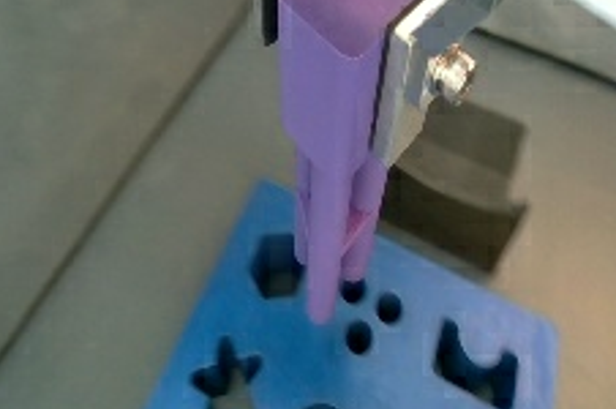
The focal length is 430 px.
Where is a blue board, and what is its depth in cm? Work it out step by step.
Position in the image: (437, 388)
Edge pixels: (181, 344), (554, 344)
Span in the image = 554 - 181 = 373 px
True span: about 24.3 cm
Distance from the camera = focal length * true span / span in the image = 430 * 24.3 / 373 = 28.0 cm
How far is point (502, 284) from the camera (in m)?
0.35
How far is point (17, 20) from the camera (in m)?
0.35
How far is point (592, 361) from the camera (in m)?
0.32
